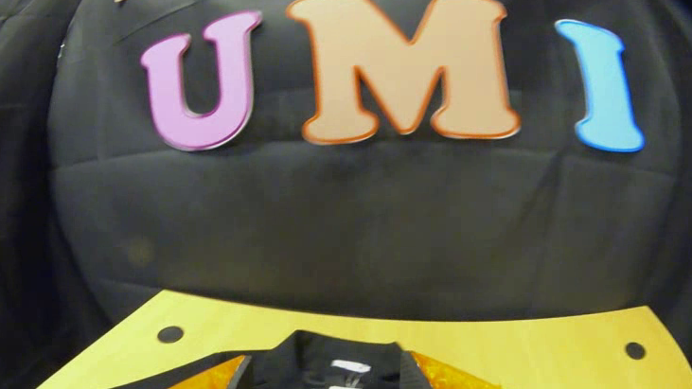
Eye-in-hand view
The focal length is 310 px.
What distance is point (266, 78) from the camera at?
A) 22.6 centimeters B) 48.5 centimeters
B
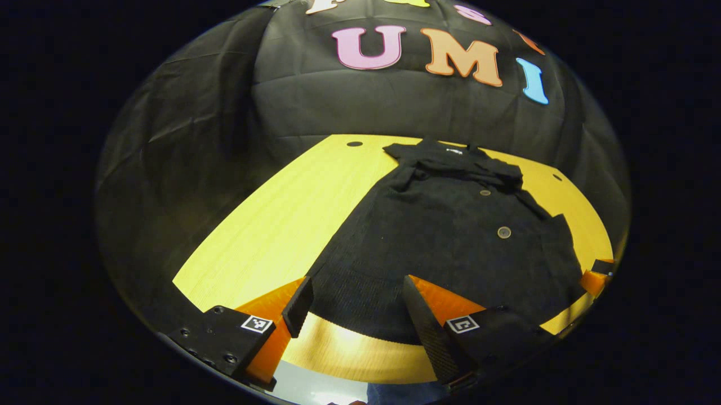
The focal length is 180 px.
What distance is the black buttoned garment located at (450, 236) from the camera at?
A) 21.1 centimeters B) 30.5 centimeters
A
